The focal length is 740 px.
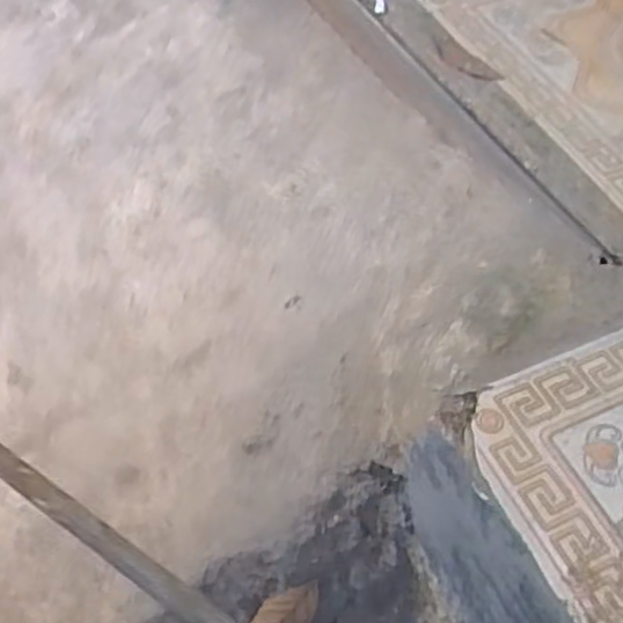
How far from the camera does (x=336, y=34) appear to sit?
688 millimetres

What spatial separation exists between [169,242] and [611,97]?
0.390 meters

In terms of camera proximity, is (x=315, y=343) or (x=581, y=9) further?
(x=581, y=9)

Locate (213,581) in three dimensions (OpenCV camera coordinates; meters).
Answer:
(-0.067, 0.185, 0.506)

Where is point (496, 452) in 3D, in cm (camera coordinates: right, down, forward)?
(10.0, 7.6, 40.0)

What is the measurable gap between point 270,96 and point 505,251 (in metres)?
0.284

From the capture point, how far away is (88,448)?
1.888 feet

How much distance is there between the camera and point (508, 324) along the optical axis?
46.1 centimetres

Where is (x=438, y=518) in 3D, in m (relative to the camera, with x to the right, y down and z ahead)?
(0.076, 0.124, 0.444)

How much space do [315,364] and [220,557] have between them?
0.486ft

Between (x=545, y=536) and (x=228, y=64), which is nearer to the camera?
(x=545, y=536)

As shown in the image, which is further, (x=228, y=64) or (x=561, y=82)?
(x=228, y=64)

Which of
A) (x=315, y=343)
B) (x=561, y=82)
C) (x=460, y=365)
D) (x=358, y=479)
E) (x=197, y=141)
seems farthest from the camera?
(x=197, y=141)

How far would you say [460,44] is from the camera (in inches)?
25.24

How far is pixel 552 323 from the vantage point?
1.512ft

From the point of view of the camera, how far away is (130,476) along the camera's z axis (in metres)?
0.551

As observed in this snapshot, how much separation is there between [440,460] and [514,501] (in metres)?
0.052

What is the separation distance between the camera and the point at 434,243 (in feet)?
1.755

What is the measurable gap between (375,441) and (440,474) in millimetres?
70

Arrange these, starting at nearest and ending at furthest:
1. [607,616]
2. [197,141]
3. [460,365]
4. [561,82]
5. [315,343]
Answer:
1. [607,616]
2. [460,365]
3. [315,343]
4. [561,82]
5. [197,141]

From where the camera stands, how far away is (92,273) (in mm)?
646

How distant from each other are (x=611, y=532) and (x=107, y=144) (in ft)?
1.911

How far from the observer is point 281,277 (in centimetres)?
58.2
